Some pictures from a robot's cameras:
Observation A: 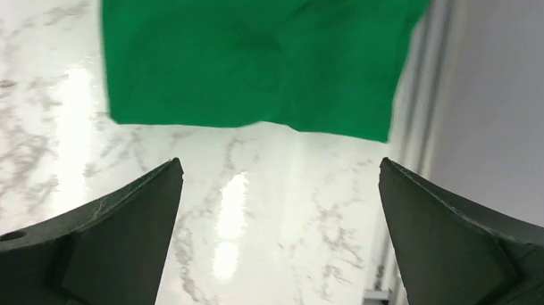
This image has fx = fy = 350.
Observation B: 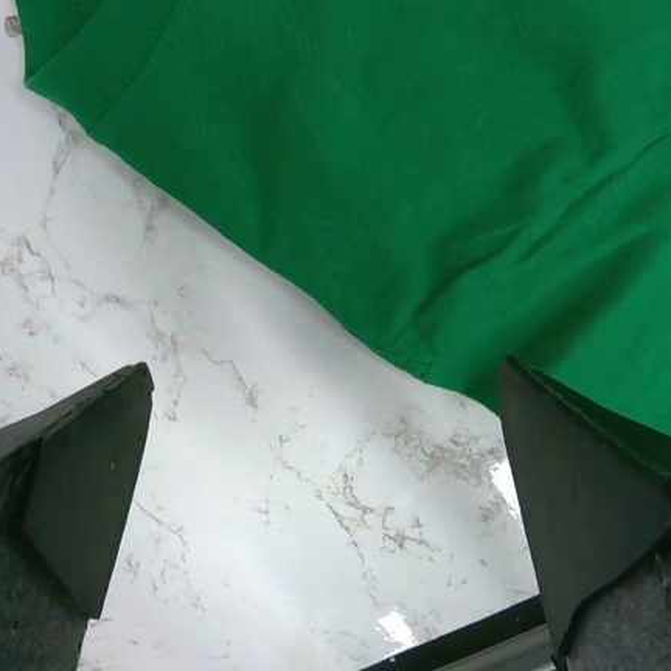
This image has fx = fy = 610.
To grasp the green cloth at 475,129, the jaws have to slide right.
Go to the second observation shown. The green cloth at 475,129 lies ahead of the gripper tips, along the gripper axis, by 7.5 cm.
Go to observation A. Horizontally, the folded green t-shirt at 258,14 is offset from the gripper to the left.
